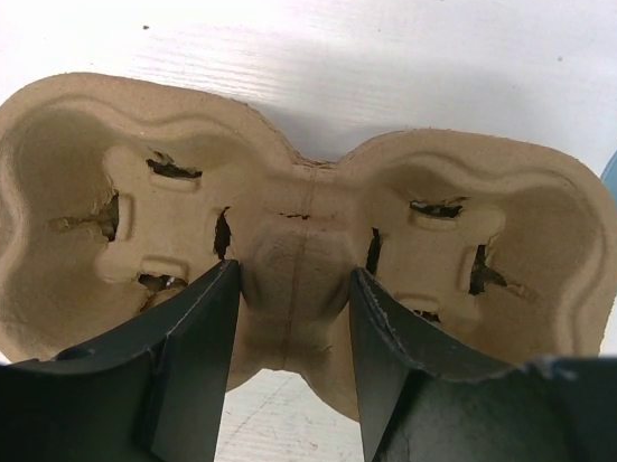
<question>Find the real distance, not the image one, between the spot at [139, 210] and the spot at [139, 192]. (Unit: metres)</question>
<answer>0.007 m.</answer>
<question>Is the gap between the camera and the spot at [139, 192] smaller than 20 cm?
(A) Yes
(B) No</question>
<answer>(A)</answer>
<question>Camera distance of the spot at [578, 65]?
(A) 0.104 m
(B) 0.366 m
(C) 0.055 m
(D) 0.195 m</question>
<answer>(D)</answer>
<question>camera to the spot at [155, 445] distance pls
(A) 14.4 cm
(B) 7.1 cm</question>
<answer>(B)</answer>
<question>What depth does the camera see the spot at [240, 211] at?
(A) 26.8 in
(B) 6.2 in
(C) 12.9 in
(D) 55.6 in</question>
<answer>(B)</answer>
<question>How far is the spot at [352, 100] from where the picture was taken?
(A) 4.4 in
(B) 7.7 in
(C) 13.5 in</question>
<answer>(B)</answer>
